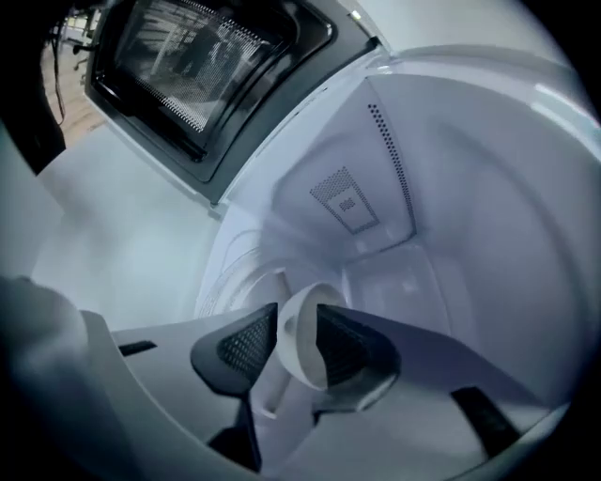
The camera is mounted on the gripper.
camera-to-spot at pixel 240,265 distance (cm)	13.5
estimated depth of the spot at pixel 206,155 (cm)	13.0
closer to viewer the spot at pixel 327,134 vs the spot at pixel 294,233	spot at pixel 327,134
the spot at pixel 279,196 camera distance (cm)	16.4
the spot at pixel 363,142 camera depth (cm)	10.7
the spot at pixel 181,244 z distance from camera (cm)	14.1
